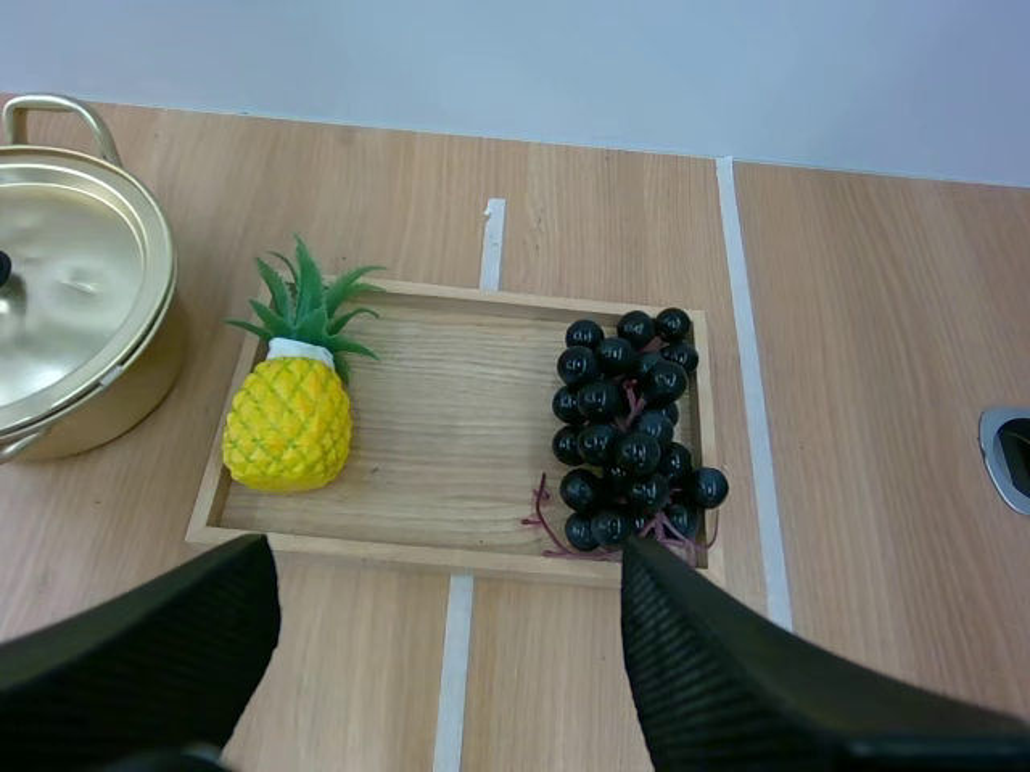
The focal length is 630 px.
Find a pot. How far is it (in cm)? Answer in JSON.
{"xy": [90, 314], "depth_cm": 29.0}
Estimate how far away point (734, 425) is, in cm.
36.3
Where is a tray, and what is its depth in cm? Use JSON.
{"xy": [420, 499], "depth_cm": 32.6}
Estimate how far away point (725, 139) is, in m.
0.44
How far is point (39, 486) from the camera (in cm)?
32.4
